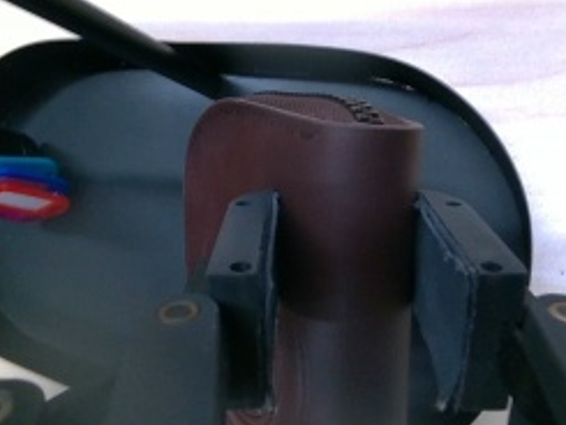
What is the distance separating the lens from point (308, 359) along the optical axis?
0.300ft

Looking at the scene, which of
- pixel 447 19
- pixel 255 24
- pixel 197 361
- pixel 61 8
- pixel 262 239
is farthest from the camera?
pixel 255 24

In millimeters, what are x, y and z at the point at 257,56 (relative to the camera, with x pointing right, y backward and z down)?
(-11, -214, -67)

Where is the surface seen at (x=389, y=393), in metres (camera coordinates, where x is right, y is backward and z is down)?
(0.019, -0.092, 0.033)

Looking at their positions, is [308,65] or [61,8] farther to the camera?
[308,65]

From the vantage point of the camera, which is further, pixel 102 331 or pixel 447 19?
pixel 102 331

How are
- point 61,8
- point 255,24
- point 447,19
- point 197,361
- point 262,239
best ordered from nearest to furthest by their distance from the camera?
point 197,361 < point 262,239 < point 61,8 < point 447,19 < point 255,24

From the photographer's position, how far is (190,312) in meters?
0.071

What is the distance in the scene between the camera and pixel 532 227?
17.6 centimetres

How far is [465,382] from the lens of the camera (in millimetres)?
76

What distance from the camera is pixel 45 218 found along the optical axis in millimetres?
272

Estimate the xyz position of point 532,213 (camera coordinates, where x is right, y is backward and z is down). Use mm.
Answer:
(90, -177, 0)

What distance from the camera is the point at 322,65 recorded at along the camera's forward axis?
20.4 cm

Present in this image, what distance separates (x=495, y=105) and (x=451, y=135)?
20mm

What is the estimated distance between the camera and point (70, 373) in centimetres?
24.8

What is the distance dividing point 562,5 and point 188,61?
0.148 m

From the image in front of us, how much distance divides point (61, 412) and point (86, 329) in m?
0.206

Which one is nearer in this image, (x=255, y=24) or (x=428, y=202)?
(x=428, y=202)

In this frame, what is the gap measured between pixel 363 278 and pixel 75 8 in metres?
0.126

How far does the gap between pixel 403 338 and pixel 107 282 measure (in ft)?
0.628

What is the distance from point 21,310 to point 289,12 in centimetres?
20.8

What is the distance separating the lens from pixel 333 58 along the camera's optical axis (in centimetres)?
19.2

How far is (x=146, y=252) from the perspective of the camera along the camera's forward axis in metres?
0.242
